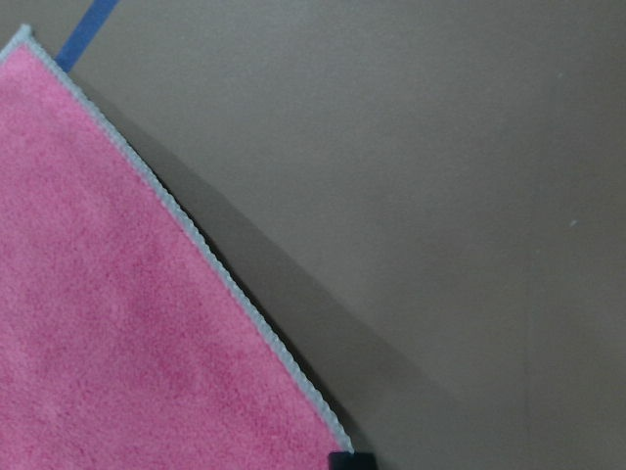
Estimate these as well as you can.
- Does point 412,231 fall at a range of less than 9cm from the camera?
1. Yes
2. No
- 2. No
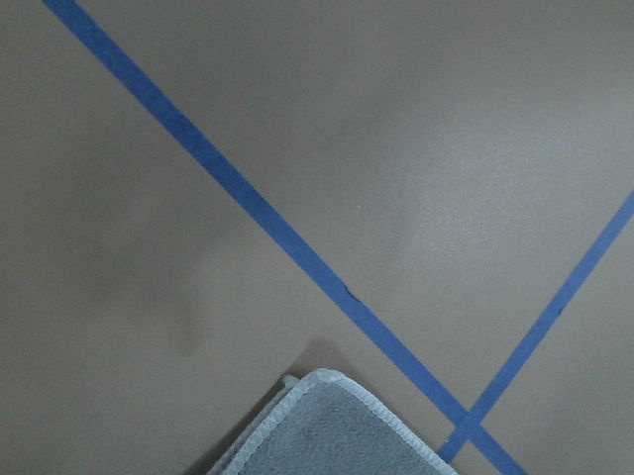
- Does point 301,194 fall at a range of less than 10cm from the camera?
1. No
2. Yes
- 1. No
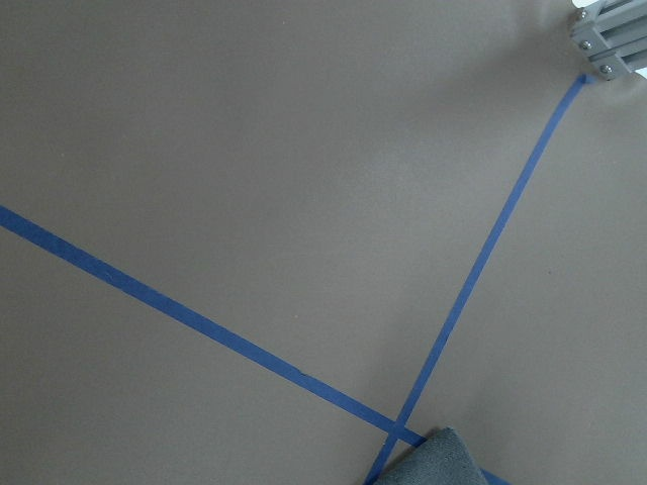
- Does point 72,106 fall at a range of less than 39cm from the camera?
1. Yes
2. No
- 1. Yes
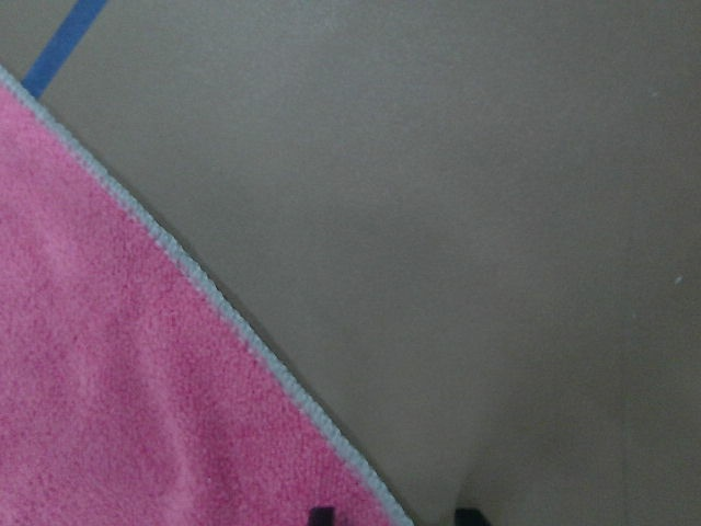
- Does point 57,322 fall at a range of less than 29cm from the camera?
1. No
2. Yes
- 2. Yes
